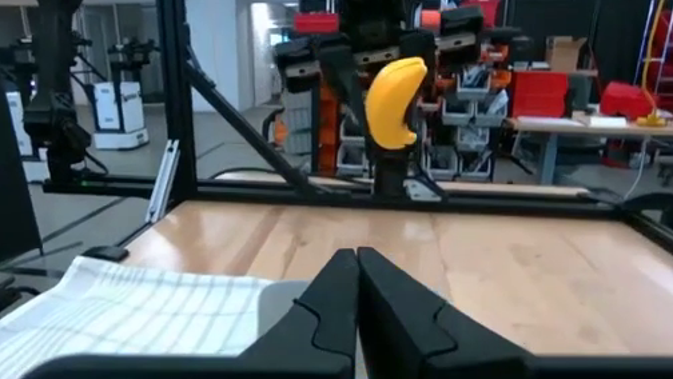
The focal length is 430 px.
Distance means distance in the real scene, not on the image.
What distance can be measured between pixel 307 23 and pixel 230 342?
7.475 feet

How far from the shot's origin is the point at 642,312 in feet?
1.42

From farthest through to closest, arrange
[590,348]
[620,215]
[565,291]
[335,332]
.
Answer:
[620,215] > [565,291] > [590,348] > [335,332]

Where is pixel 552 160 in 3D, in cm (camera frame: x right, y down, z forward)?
(118.2, -15.8, 243.7)

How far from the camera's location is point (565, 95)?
7.199 feet

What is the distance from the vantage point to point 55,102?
25.73 inches

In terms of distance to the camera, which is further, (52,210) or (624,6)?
(624,6)

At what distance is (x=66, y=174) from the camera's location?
72.0 centimetres

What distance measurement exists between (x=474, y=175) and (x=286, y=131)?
4.273ft

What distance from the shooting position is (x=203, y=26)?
451.5 cm

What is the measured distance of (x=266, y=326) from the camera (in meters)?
0.31

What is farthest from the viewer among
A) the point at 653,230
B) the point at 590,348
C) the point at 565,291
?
the point at 653,230

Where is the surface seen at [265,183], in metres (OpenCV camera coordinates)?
(-0.124, -0.010, 0.739)

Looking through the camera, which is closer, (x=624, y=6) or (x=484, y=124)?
(x=484, y=124)

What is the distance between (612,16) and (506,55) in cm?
226.4

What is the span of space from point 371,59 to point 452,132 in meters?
1.90

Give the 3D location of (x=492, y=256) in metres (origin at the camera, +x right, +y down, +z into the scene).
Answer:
(0.191, 0.083, 0.543)

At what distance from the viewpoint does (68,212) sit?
276.0cm

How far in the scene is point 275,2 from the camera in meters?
4.54

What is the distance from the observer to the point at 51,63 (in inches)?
25.43

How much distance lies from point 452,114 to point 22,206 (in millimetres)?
2249

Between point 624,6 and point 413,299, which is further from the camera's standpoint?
point 624,6

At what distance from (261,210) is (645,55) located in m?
3.89
